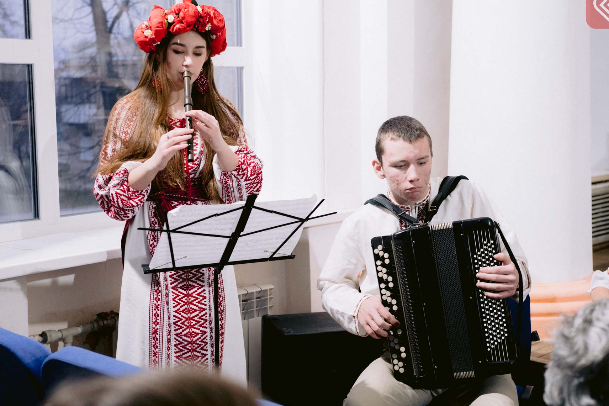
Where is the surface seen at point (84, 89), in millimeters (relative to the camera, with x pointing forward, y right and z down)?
(2879, -967, -499)

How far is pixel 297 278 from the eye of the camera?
325 centimetres

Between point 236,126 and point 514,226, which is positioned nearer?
point 236,126

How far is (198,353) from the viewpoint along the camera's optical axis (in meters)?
2.12

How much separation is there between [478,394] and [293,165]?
165 cm

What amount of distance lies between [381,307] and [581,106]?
1700mm

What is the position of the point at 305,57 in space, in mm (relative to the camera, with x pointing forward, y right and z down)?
(3269, 4, -724)

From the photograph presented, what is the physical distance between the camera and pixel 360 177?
11.3 ft

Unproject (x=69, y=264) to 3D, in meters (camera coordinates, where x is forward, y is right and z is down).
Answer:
(2.36, -0.85, 0.22)

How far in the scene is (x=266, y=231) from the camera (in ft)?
6.21

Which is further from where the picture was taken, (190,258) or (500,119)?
(500,119)

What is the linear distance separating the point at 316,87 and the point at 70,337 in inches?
64.5

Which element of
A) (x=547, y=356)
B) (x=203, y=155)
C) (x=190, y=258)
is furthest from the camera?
(x=547, y=356)

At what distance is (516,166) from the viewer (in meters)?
3.04

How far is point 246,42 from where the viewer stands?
3.37 m

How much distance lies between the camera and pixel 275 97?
3372 millimetres

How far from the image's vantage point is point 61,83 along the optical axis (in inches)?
110

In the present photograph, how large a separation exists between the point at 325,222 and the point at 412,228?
1.28 meters

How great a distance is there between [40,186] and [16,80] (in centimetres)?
44

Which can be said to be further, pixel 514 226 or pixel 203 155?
pixel 514 226

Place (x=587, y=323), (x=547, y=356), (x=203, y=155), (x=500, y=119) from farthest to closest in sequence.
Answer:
(x=500, y=119), (x=547, y=356), (x=203, y=155), (x=587, y=323)

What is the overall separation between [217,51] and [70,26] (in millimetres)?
876

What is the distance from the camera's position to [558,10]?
9.69 feet
